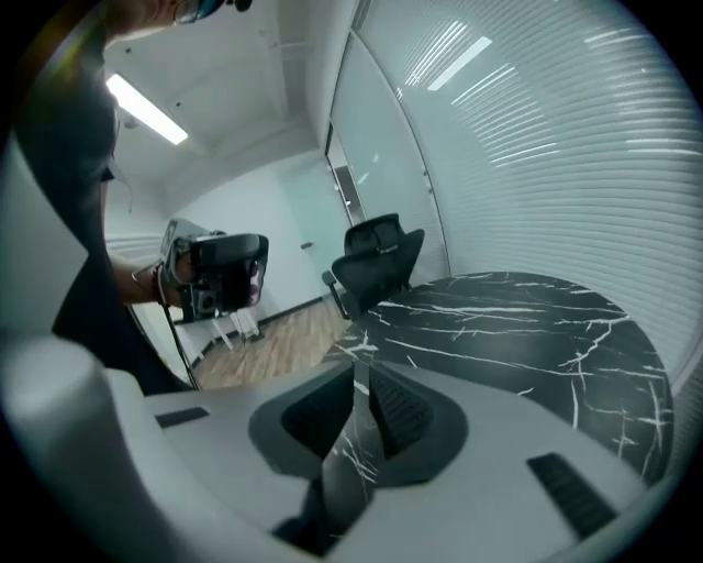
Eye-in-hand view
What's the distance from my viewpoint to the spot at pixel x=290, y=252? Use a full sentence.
Looking through the camera, the spot at pixel x=290, y=252 is about 247.1 cm away.
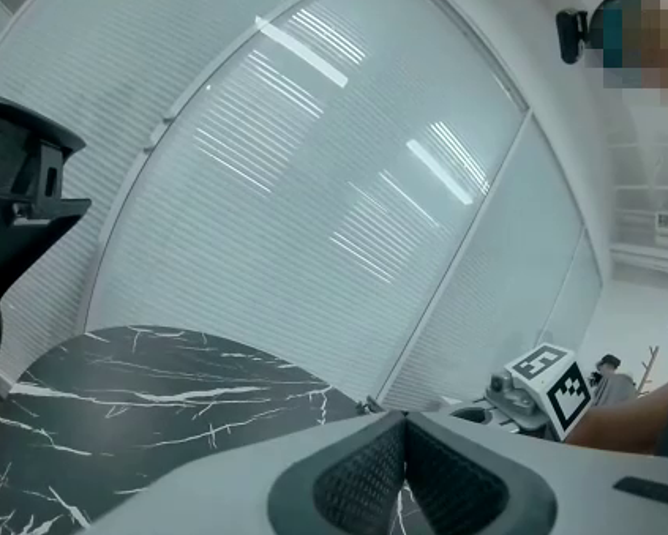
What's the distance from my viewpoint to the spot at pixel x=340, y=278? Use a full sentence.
Looking through the camera, the spot at pixel x=340, y=278 is about 81.0 cm away.
